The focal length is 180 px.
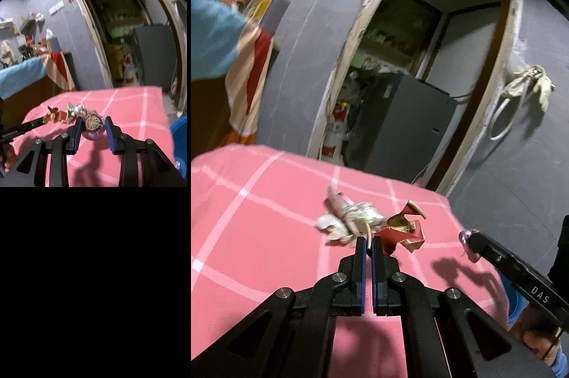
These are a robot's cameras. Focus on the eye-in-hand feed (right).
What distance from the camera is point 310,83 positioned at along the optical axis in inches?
19.27

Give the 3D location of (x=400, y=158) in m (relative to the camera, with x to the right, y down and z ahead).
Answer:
(0.135, -0.200, 1.187)

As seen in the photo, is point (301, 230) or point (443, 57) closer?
point (301, 230)

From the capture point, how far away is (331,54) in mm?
454

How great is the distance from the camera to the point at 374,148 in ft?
3.550

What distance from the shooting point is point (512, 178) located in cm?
69.2

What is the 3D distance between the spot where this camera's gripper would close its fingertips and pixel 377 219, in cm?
6.0

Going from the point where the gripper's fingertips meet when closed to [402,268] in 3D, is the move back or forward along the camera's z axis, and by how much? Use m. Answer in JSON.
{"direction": "forward", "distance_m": 0.049}

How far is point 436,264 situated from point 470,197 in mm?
839

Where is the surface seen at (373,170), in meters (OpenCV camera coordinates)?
(-0.043, -0.120, 1.174)

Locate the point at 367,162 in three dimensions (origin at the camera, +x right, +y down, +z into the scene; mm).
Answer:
(-77, -167, 1122)

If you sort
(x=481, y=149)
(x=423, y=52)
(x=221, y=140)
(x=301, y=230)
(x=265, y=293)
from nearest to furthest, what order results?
(x=265, y=293) < (x=301, y=230) < (x=221, y=140) < (x=481, y=149) < (x=423, y=52)

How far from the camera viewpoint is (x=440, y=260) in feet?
0.687

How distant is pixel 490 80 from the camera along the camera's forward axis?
68.1cm

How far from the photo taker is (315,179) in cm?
25.3

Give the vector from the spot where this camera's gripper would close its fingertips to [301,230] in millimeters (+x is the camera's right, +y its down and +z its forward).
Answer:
(-70, 3, 36)

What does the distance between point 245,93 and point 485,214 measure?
1.060m

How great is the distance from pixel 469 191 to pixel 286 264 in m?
1.004

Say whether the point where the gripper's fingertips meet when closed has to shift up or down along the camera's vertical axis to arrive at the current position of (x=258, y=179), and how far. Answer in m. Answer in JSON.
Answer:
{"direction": "up", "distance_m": 0.053}

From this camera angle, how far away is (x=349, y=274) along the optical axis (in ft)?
0.267

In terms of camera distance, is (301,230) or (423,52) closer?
(301,230)

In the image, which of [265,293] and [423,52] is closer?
[265,293]

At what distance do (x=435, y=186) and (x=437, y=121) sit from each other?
469 millimetres

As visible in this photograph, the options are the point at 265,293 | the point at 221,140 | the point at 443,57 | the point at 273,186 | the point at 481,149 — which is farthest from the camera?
the point at 443,57

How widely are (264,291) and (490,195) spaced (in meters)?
0.964

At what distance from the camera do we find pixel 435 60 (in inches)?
55.53

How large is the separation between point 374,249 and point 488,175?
936mm
